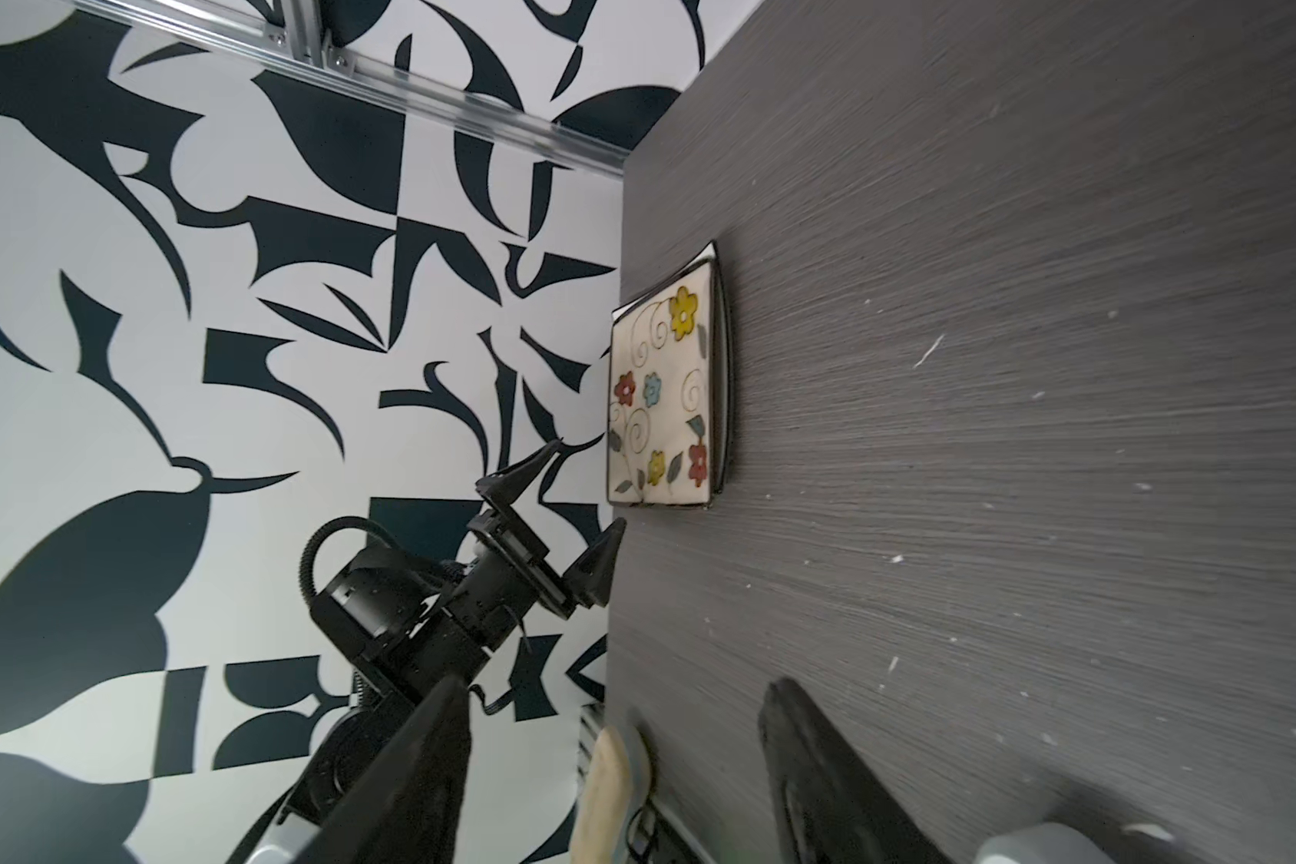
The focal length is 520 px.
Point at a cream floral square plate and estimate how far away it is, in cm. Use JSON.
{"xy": [669, 331], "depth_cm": 53.2}
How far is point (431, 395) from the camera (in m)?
0.652
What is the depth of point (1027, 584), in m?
0.248
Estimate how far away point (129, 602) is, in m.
0.509
